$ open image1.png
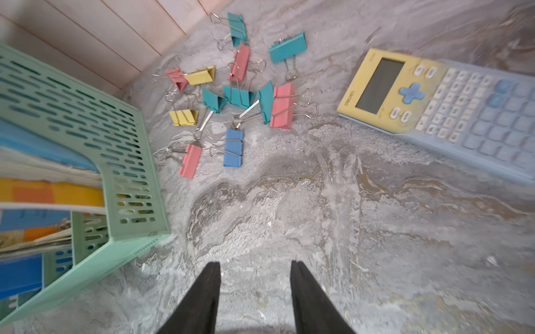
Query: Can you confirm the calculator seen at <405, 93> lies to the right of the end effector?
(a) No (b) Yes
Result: (b)
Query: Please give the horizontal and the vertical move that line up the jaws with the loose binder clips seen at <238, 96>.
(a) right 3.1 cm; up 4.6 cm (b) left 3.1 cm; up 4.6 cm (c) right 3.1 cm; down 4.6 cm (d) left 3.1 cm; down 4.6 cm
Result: (b)
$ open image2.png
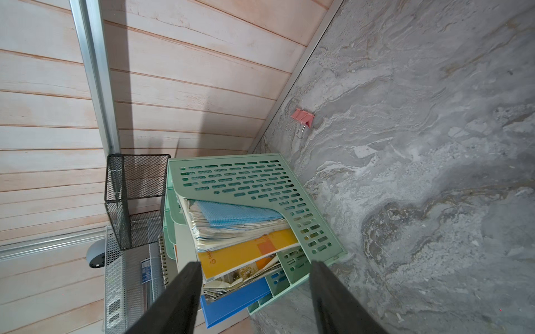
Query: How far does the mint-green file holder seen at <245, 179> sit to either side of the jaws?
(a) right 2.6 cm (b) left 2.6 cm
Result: (b)
